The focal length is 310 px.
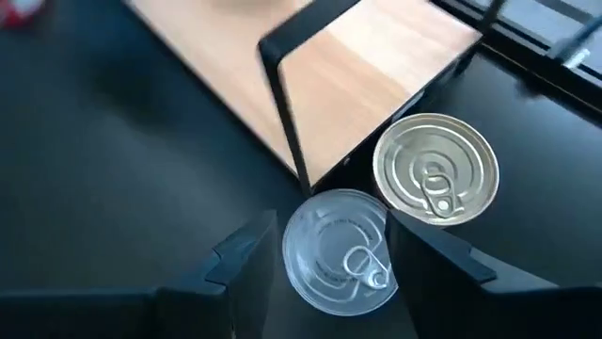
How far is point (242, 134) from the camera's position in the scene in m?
0.294

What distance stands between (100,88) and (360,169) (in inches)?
11.85

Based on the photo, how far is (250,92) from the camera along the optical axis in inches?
10.17

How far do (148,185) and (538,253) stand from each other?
0.330m

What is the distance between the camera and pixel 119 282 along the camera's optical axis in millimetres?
251

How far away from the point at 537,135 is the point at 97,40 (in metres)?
0.483

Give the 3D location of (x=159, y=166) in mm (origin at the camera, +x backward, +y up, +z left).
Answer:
(-290, 4, 141)

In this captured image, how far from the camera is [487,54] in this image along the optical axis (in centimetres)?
30.2

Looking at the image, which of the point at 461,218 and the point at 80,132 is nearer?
the point at 461,218

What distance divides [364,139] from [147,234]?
0.662 feet

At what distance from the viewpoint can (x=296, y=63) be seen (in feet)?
0.864

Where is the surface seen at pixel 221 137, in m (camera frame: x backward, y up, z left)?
(-0.295, 0.033, 0.083)

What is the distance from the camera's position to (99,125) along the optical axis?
315 millimetres

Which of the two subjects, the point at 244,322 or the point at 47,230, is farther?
the point at 47,230

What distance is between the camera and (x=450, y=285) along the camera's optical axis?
6.8 cm

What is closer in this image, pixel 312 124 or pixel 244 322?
pixel 244 322

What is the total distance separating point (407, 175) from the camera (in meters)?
0.218

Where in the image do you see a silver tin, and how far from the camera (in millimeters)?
(340, 250), 214 millimeters
